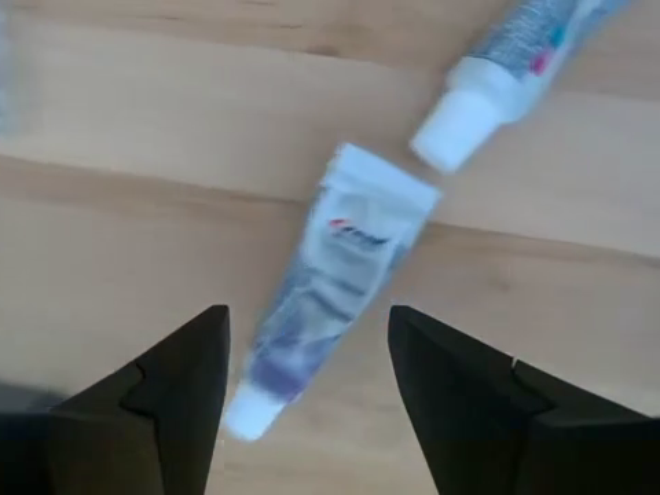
Query: Please estimate the fingertips' distance from the white-blue-red toothpaste tube located at (322, 281).
Options: 6 centimetres | 3 centimetres
Result: 3 centimetres
